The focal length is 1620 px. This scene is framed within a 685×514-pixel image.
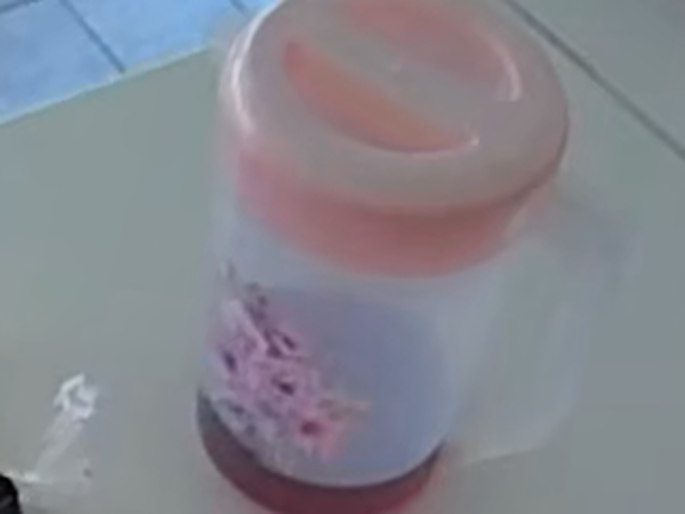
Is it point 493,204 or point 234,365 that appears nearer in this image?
point 493,204

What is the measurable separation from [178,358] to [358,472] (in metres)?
0.19

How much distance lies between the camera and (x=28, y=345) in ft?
2.71

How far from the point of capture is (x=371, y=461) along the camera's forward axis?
2.216 ft

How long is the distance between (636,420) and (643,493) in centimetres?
4.1

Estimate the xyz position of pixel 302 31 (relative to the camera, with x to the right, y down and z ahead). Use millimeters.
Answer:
(-15, -85, 606)

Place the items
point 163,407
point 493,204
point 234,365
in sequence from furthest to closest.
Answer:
point 163,407 > point 234,365 > point 493,204

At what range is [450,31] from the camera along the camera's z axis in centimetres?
63.8

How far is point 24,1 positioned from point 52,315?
128.4 centimetres

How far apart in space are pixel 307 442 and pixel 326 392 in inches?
1.37

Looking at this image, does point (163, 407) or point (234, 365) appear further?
point (163, 407)

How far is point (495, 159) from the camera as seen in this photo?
0.58m

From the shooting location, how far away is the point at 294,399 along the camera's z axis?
0.65 m

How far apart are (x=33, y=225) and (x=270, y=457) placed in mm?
211

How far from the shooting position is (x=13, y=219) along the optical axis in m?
0.82

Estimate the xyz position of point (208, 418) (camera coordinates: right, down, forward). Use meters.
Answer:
(-0.058, 0.070, 0.704)

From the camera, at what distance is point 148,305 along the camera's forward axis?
83.7cm

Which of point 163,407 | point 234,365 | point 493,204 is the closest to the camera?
point 493,204

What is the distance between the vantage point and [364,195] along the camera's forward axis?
57.4 centimetres

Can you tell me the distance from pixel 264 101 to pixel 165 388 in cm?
29.9

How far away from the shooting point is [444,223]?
58.4cm

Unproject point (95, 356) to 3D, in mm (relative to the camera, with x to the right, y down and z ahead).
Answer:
(-128, 52, 836)
